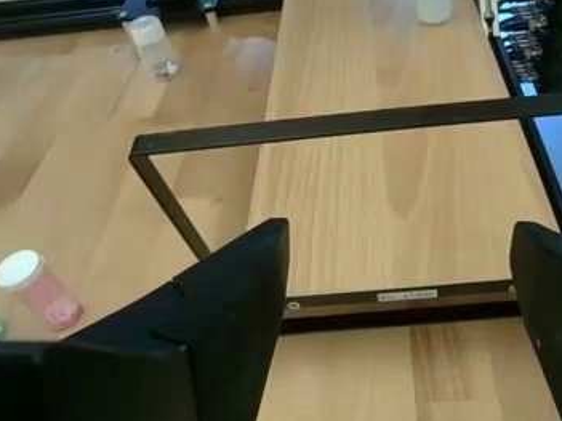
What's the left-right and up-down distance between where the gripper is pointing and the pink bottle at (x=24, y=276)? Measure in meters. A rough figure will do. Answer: 0.21 left, 0.12 down
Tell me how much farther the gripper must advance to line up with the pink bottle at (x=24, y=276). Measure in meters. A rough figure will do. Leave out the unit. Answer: 0.17
